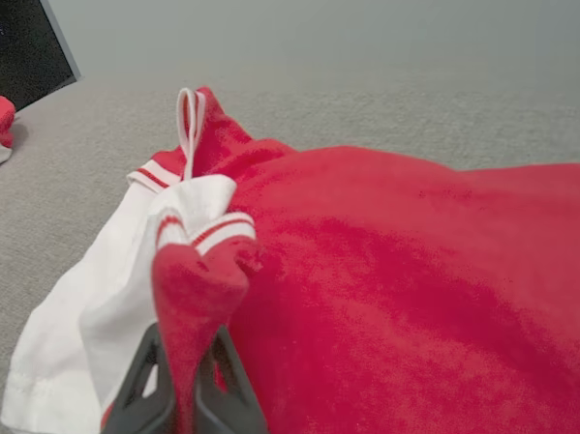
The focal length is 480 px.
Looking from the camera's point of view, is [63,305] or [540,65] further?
[540,65]

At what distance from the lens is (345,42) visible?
0.676 metres

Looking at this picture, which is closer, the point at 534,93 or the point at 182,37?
the point at 534,93

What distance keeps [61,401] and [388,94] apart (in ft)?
0.771

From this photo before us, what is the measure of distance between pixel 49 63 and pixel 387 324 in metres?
1.861

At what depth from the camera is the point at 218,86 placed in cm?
37.3

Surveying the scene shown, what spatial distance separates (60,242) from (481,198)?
0.611 feet

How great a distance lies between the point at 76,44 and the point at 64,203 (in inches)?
29.23

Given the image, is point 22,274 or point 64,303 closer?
point 64,303

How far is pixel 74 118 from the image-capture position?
397mm

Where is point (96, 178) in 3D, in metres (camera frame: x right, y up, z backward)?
(-0.117, 0.025, -0.281)

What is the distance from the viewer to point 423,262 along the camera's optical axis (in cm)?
12.6

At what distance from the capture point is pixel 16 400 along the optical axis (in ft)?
0.447

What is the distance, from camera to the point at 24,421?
13.4 cm

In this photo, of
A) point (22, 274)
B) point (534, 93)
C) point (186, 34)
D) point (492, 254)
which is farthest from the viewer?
point (186, 34)

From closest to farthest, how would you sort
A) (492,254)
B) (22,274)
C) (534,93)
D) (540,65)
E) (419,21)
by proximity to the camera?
1. (492,254)
2. (22,274)
3. (534,93)
4. (540,65)
5. (419,21)

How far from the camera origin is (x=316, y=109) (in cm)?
29.4

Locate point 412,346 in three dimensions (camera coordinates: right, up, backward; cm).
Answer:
(2.7, -2.9, -11.3)

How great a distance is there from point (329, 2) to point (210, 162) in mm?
512

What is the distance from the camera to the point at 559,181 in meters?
0.158

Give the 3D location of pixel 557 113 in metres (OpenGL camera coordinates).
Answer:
(0.112, 0.043, -0.241)

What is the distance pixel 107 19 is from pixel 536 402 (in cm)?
88.7

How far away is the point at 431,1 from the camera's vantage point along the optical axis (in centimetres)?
60.7
